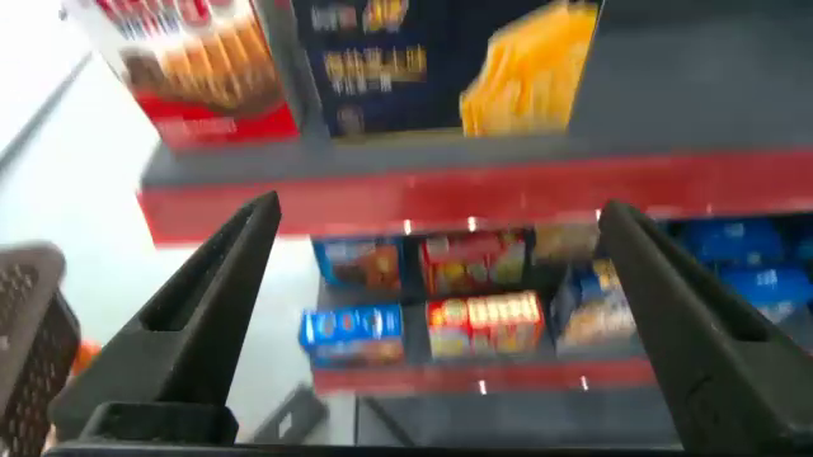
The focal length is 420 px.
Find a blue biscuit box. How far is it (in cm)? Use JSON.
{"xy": [353, 335], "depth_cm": 51.0}
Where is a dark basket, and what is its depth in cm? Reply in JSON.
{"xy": [38, 319], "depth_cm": 28.2}
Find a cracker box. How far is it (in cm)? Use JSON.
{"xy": [182, 48], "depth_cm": 22.7}
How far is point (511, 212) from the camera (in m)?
0.26
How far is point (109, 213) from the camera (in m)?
1.40
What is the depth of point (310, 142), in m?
0.27
